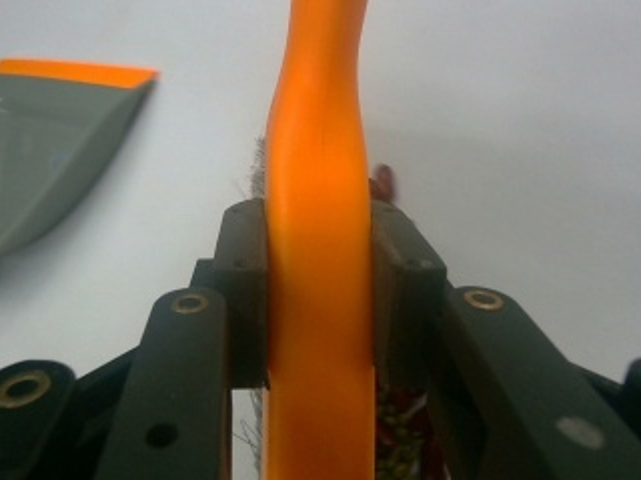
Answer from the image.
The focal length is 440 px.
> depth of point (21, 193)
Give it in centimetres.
25.5
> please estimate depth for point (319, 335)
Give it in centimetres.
8.2
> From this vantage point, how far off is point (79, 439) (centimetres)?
5.7
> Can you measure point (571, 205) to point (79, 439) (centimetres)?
14.6
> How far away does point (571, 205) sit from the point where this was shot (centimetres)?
14.3
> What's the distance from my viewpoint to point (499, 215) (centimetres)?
15.0
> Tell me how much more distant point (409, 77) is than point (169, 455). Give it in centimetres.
13.3
